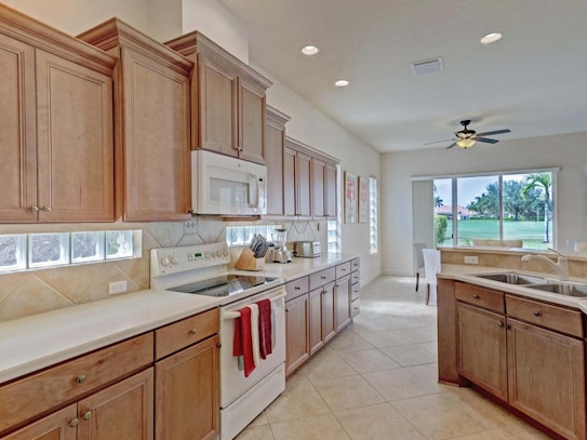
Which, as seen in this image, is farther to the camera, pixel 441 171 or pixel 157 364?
pixel 441 171

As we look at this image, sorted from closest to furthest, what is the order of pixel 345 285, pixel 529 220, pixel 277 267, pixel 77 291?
pixel 77 291 → pixel 277 267 → pixel 345 285 → pixel 529 220

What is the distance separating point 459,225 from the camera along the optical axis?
24.7 ft

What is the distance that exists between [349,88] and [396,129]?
2192 millimetres

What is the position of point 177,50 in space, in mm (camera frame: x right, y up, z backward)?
(-772, 1131, -2261)

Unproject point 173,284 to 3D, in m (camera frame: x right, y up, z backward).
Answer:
(-0.86, -0.46, -2.42)

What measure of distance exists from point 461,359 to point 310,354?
4.17ft

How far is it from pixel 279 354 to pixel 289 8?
2.70 meters

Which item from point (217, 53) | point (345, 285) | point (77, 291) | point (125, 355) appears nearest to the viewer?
point (125, 355)

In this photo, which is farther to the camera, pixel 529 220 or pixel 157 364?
pixel 529 220

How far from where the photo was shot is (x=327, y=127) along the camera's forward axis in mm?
5379

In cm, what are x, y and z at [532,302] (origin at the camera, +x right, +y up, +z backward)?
(152, -52, -219)

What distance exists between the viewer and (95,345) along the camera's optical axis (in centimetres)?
136

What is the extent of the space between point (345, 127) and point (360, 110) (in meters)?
0.89

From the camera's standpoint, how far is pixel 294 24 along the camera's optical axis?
2.89 meters

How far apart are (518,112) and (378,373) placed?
459 centimetres

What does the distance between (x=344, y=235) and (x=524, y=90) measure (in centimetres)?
319

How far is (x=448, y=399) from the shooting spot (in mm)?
2631

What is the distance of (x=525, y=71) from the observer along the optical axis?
3815 mm

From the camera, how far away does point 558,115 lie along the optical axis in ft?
17.6

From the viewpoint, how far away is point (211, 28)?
2540mm

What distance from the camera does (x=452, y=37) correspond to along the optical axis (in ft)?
10.2

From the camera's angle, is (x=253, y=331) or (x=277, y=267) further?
(x=277, y=267)
